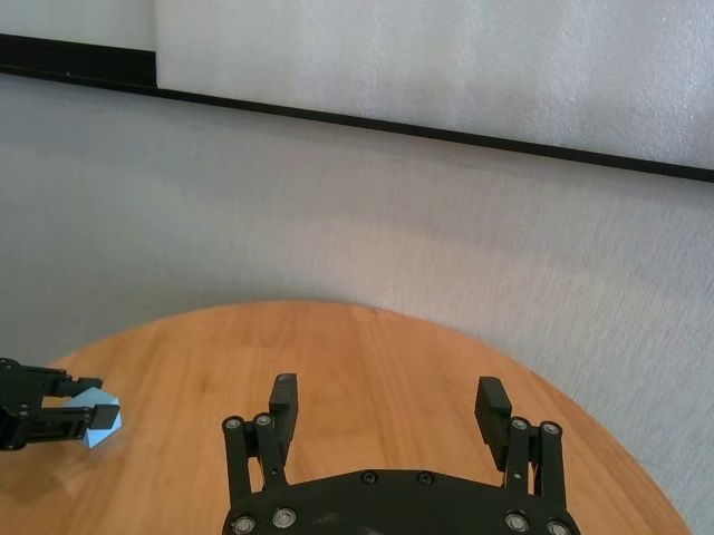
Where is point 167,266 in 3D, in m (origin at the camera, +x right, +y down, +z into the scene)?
(-0.315, -0.005, 0.732)

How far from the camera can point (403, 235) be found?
0.563m

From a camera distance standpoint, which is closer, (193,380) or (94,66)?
(193,380)

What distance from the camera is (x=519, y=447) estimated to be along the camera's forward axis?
0.441ft

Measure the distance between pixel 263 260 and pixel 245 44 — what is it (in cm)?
29.0

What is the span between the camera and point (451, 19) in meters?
0.435

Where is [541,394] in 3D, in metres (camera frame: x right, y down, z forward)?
(0.199, 0.134, 0.473)

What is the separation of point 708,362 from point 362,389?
1.267ft

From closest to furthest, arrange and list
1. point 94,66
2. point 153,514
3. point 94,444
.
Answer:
point 153,514 → point 94,444 → point 94,66

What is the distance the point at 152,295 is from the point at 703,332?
2.604ft

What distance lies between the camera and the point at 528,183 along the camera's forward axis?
19.10 inches

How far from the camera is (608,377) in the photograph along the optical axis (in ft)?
1.739

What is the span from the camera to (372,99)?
490 mm

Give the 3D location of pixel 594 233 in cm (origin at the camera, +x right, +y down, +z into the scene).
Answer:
(25.9, -4.0, 47.9)

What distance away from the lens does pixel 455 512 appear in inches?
3.86

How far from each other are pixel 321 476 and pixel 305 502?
0.273m

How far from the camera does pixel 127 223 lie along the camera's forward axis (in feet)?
2.390

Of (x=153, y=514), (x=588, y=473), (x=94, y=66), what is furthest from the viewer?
(x=94, y=66)

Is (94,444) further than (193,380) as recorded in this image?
No

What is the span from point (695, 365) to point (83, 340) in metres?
1.013

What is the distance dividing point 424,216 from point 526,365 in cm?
23.2

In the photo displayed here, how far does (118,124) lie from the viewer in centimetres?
66.0

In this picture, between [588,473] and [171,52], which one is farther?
[171,52]
